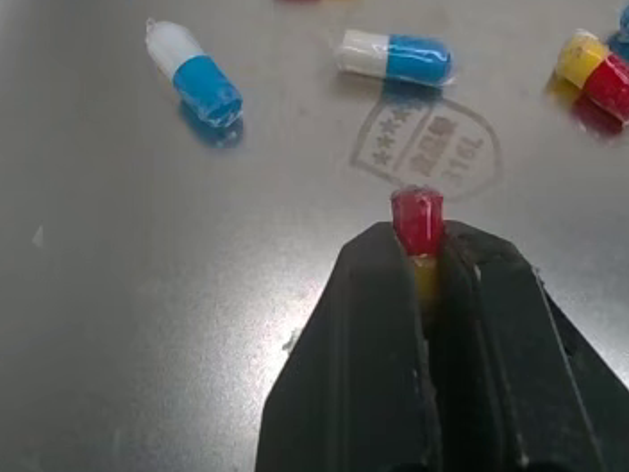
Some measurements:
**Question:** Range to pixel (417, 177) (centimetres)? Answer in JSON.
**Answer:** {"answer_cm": 11}

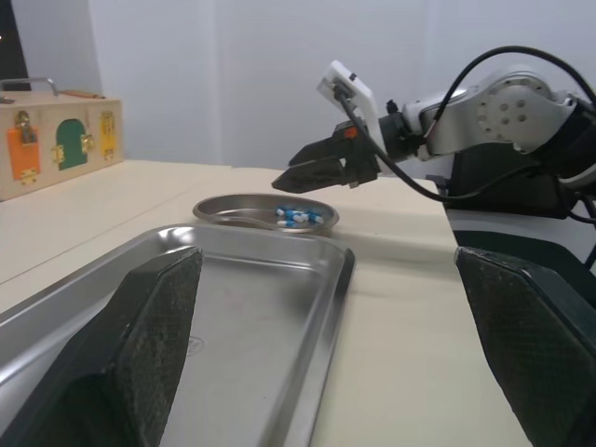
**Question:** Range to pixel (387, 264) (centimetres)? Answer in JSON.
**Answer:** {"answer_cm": 35}

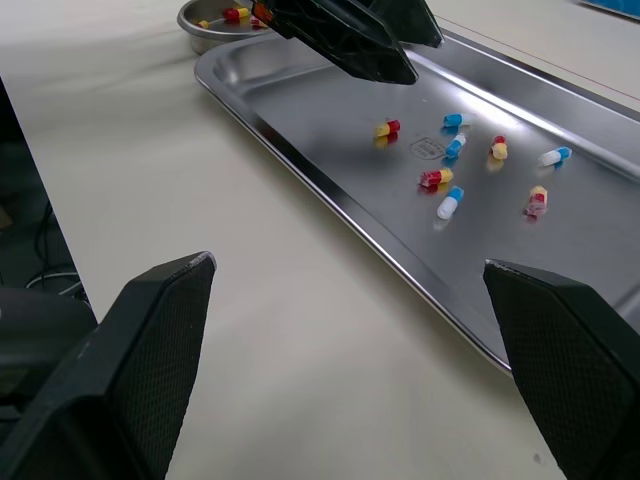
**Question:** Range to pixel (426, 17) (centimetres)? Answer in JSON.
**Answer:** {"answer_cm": 22}

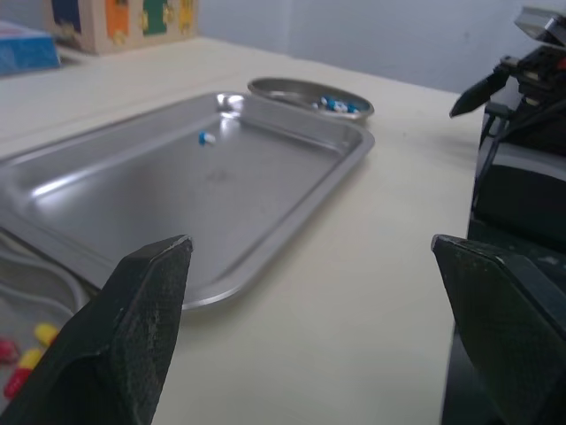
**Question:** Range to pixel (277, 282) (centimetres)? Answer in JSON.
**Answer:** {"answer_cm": 20}

